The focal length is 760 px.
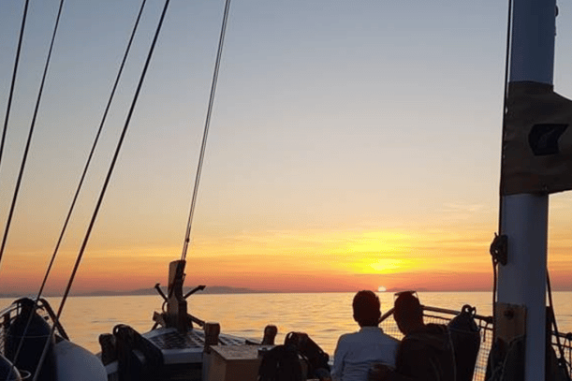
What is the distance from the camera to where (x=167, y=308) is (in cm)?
1333

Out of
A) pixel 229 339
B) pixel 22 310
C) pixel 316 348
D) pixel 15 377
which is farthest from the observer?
pixel 229 339

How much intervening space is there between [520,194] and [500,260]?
403mm

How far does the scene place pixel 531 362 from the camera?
4325 millimetres

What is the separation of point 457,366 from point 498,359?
453 cm

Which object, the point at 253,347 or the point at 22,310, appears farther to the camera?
the point at 253,347

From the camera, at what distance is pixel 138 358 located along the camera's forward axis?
9321mm

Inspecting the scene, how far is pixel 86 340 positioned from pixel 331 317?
66.8 ft

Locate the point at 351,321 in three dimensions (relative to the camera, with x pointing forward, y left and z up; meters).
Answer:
(45.50, -3.89, -7.79)

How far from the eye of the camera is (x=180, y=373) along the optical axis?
10.1 meters

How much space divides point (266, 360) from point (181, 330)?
654 centimetres

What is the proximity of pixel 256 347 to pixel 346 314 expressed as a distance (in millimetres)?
47855

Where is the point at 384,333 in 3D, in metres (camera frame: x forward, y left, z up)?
(7.01, -0.90, -1.31)

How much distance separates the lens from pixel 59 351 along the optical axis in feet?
19.4

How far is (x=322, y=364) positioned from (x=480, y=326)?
2.56m

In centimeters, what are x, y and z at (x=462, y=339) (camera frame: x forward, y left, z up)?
(886, -205, -173)

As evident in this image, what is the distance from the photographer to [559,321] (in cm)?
4558

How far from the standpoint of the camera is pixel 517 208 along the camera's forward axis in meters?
4.43

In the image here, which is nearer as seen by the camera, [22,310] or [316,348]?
[22,310]

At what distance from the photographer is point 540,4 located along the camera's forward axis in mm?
4440

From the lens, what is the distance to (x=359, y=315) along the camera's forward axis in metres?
6.98

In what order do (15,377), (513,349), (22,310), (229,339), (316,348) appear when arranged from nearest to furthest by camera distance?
(513,349)
(15,377)
(22,310)
(316,348)
(229,339)

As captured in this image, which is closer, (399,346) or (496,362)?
(496,362)
